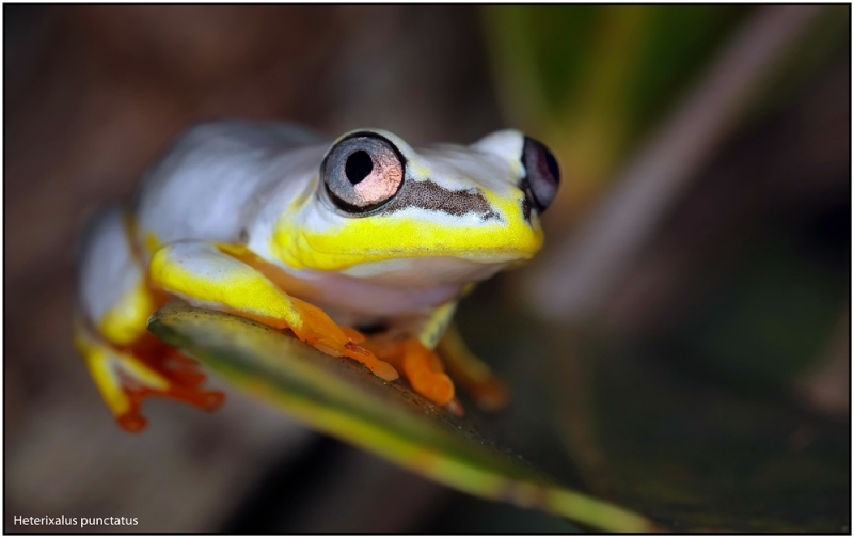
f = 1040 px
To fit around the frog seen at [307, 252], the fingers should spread 1.1 centimeters.
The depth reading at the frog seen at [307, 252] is 4.8 centimeters.
